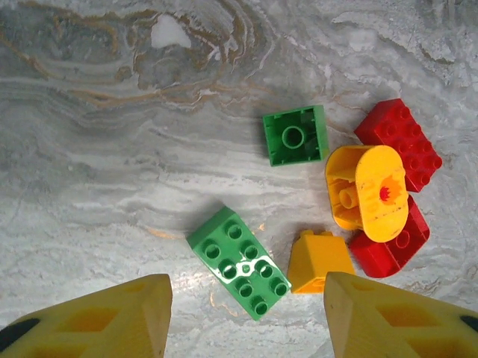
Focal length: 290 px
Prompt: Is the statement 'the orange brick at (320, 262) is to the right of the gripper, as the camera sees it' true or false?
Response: True.

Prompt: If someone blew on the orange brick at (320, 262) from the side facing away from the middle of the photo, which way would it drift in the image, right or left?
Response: Left.

